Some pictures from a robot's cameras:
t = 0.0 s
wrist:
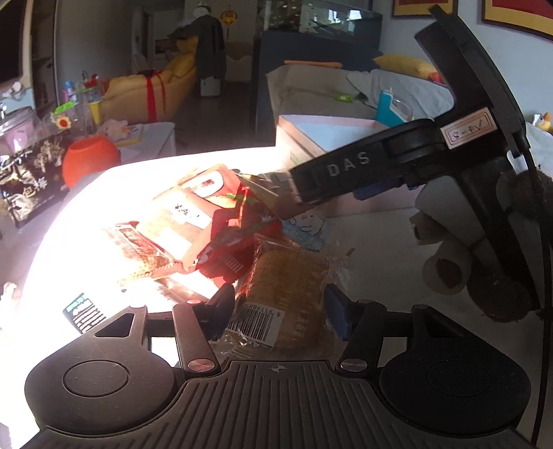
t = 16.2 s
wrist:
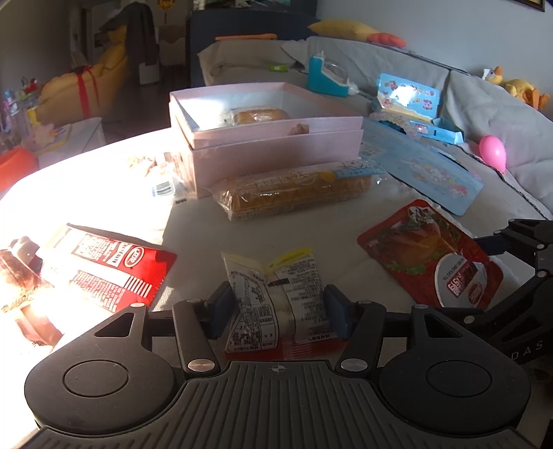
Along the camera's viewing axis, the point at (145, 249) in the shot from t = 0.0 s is 18.7 cm out.
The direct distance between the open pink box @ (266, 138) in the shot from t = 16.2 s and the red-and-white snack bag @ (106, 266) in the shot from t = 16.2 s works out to 17.9 cm.
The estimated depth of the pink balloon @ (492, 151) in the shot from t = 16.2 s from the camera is 58.2 cm.
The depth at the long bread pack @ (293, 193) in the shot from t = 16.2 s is 22.5 cm.
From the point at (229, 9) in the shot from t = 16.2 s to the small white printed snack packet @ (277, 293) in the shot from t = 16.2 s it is 192.6 cm.
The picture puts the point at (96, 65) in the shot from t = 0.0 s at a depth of 240.7 cm.
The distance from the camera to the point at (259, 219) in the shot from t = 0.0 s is 22.2 cm.
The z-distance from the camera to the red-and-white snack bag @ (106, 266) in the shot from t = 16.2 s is 16.0 cm.
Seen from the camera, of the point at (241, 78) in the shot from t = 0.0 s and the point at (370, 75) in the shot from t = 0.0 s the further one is the point at (241, 78) in the shot from t = 0.0 s.
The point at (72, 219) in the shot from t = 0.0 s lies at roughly 24.6 cm from the camera.
